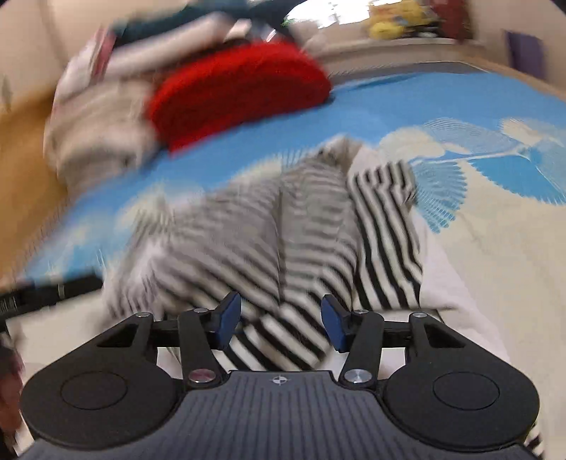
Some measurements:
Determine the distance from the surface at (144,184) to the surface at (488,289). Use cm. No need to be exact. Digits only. 82
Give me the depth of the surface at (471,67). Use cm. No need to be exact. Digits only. 80
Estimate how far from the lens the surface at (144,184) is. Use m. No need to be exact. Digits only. 0.71
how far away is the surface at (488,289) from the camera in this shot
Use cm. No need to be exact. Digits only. 19
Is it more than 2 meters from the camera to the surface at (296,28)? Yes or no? No.
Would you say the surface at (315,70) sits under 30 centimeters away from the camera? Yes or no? No.
